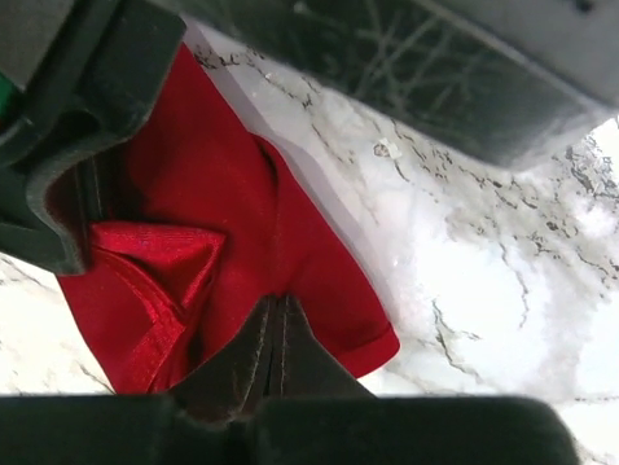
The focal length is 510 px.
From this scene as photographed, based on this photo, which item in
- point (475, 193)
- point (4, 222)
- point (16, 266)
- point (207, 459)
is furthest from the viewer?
point (16, 266)

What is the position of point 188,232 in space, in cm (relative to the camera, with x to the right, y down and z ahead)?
(-3.5, 0.0, 14.8)

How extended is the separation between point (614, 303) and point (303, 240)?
9.1cm

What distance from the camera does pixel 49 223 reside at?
4.40 inches

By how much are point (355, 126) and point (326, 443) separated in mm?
117

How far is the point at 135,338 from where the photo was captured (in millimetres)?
158

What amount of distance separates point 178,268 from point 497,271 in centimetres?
9.5

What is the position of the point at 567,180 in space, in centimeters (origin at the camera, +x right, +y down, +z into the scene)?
(6.8, -1.4, 13.4)

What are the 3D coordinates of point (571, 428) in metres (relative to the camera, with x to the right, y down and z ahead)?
(0.087, 0.065, 0.168)

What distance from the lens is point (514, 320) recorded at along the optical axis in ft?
0.51

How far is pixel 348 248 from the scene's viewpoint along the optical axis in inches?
6.16

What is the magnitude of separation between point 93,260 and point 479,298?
0.12 metres

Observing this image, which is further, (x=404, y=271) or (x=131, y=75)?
(x=404, y=271)

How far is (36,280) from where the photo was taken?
0.626 ft

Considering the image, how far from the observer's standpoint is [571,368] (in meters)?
0.16

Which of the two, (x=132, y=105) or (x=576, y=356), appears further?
(x=576, y=356)

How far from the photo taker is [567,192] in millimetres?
136

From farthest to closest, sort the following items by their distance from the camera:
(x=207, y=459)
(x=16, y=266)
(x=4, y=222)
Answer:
(x=16, y=266) > (x=4, y=222) > (x=207, y=459)

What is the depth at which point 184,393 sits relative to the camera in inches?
3.12

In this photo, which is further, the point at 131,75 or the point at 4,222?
the point at 4,222

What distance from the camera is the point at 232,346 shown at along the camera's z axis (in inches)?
4.07

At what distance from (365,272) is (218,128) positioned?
0.06 metres

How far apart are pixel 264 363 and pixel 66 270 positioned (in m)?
0.09
